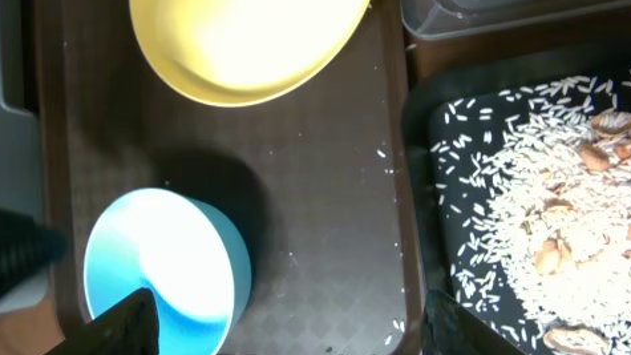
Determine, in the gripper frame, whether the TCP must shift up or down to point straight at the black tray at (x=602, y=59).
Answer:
up
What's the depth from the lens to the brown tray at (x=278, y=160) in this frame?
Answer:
approx. 288mm
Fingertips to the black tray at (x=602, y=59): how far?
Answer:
approx. 219mm
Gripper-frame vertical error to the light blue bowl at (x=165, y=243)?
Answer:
down: 113mm
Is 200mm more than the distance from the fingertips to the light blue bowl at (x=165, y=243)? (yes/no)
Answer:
no
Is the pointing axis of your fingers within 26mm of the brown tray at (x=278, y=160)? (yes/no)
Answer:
no
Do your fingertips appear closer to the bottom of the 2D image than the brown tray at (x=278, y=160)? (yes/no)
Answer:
yes
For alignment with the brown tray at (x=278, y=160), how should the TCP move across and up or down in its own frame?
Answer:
left: 5mm, down: 43mm
